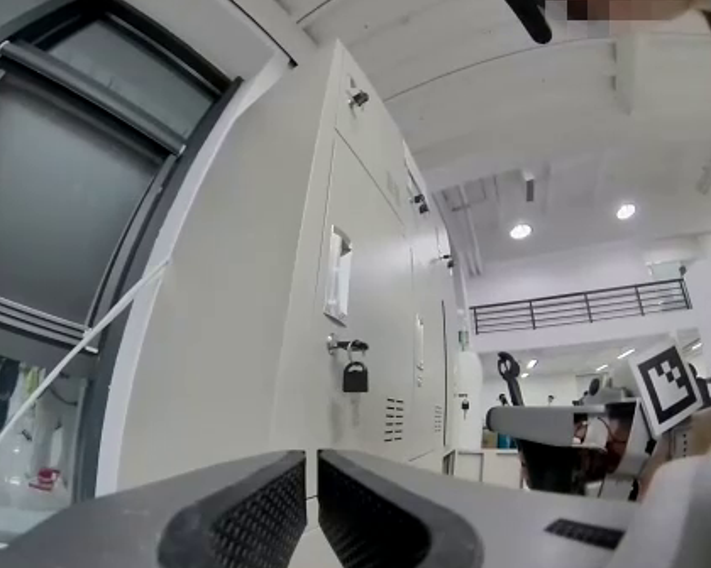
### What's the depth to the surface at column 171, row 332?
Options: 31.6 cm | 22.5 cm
31.6 cm

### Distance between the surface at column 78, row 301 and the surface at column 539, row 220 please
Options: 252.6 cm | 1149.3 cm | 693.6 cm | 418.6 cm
693.6 cm

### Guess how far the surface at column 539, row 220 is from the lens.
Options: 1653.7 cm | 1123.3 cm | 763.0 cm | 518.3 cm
518.3 cm

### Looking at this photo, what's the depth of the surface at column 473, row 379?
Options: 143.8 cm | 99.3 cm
99.3 cm

